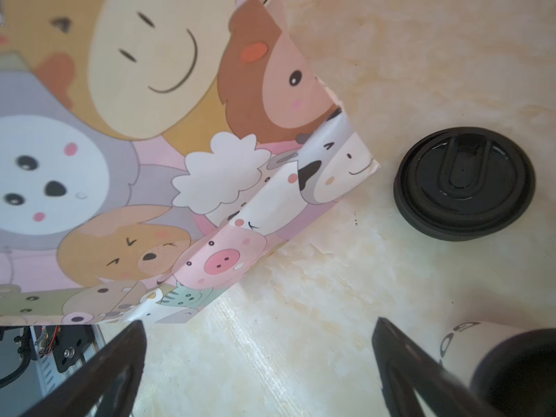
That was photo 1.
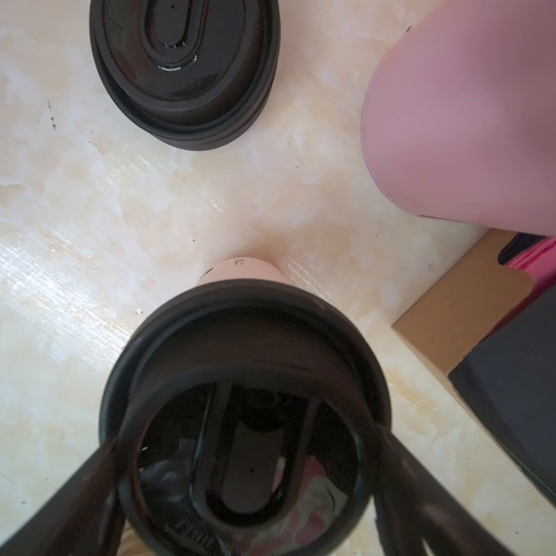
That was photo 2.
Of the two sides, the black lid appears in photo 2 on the left.
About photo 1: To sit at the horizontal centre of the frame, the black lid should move left.
